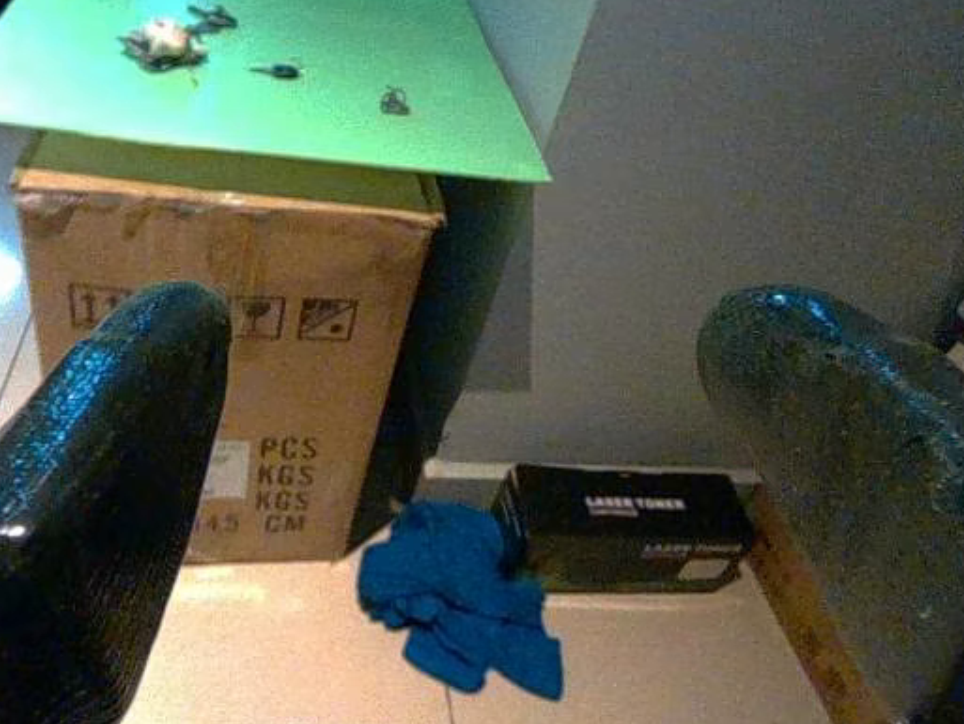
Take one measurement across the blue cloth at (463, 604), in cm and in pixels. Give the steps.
Actual size ≈ 25.2 cm
Endpoints: (393, 524), (545, 696)
Apparent size = √((545 − 393)² + (696 − 524)²) = 230 px
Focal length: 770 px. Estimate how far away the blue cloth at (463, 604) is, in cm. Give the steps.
Depth = focal length × actual size ÷ apparent size = 770 × 25.2 ÷ 230 = 84.4 cm
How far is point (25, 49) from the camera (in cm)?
59.8
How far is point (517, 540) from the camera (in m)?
0.898
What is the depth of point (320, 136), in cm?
59.3
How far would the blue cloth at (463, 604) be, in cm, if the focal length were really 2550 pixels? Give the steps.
Depth = focal length × actual size ÷ apparent size = 2550 × 25.2 ÷ 230 = 279.4 cm
